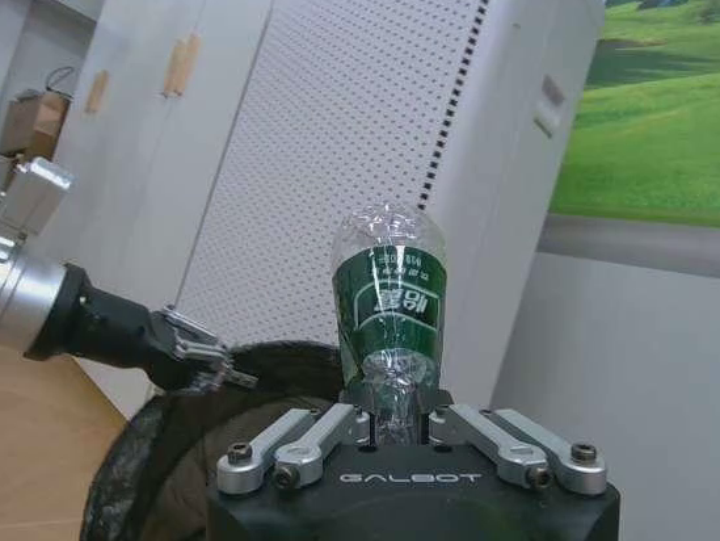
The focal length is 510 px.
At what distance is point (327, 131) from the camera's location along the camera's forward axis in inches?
31.52

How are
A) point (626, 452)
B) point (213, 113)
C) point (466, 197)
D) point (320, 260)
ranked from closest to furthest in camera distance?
point (466, 197), point (320, 260), point (626, 452), point (213, 113)

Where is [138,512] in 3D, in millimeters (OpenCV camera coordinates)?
(-160, 175, 366)

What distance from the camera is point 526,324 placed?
1045 millimetres

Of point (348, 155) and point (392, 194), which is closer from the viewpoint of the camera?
point (392, 194)

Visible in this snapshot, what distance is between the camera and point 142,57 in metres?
1.627

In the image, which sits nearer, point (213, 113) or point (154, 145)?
point (213, 113)

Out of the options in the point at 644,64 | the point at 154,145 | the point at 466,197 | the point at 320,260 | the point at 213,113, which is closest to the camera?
the point at 466,197

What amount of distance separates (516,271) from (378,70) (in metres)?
0.362

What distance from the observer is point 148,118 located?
1.444 metres

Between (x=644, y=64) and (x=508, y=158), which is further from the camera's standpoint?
(x=644, y=64)

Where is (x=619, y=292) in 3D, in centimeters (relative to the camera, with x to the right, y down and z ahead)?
(47.5, 4.0, 93.0)

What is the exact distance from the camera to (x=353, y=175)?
73.1 centimetres

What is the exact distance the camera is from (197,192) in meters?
1.116

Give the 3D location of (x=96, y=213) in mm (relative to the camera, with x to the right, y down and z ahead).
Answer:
(-805, -174, 1574)

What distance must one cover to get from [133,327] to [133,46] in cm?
168.0

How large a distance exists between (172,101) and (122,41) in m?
0.703

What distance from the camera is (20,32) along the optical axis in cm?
242.5

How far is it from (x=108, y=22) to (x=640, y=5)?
1.914m

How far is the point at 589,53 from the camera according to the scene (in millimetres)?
822

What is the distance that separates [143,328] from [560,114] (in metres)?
0.686

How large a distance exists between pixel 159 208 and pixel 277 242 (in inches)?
22.07

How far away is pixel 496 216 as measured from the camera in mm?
714
